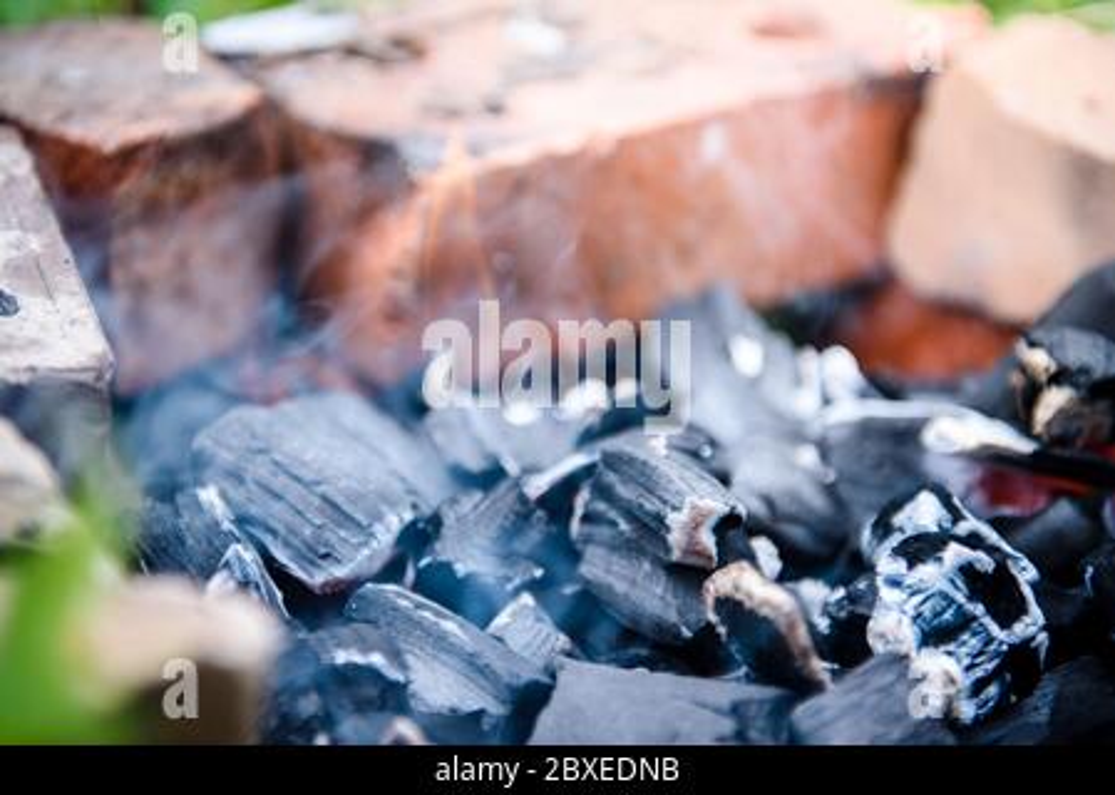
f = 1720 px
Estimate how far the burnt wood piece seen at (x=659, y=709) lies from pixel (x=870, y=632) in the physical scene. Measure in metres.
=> 0.079 metres
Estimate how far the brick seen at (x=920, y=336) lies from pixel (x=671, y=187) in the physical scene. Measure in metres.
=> 0.153 metres
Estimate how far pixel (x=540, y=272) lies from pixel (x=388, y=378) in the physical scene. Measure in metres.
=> 0.079 metres
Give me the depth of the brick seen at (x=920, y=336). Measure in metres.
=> I'd say 0.809 metres.
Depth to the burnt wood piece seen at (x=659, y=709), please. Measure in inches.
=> The burnt wood piece seen at (x=659, y=709) sits about 20.9 inches away.
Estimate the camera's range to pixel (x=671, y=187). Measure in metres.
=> Estimated at 0.739 metres.
